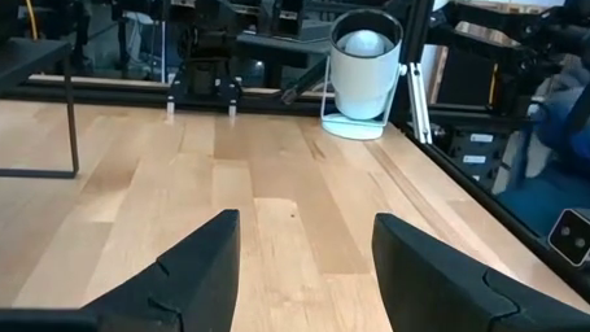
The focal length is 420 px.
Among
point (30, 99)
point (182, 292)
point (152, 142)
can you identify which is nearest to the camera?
point (182, 292)

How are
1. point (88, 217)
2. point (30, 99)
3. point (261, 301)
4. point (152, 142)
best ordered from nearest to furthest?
1. point (261, 301)
2. point (88, 217)
3. point (152, 142)
4. point (30, 99)

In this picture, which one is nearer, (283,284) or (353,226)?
(283,284)

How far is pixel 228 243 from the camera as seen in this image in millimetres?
86

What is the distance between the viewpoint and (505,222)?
0.421 m

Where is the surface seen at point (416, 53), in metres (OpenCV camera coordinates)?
(0.188, -0.174, 0.661)

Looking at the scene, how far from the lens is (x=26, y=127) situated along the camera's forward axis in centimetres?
48.3

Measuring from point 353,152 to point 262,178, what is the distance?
132mm

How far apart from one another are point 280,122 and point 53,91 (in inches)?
13.14

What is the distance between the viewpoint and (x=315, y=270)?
32.5 centimetres

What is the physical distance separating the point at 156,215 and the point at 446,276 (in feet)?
1.063

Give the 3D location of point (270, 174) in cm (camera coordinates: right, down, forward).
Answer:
(-2.7, 0.9, 44.7)

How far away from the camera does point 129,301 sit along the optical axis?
0.060 meters

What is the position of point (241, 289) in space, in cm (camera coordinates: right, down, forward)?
(-3.8, 8.8, 29.9)

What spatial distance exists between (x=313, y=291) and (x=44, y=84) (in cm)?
52.9

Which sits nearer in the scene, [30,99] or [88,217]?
[88,217]

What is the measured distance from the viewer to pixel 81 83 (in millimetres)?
626

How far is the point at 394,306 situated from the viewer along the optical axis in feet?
0.307

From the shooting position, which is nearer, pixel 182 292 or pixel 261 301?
pixel 182 292

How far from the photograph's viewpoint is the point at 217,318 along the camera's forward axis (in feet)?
0.259

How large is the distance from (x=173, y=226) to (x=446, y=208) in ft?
0.861

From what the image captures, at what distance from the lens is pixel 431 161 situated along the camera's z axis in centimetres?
51.4

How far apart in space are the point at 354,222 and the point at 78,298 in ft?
0.762
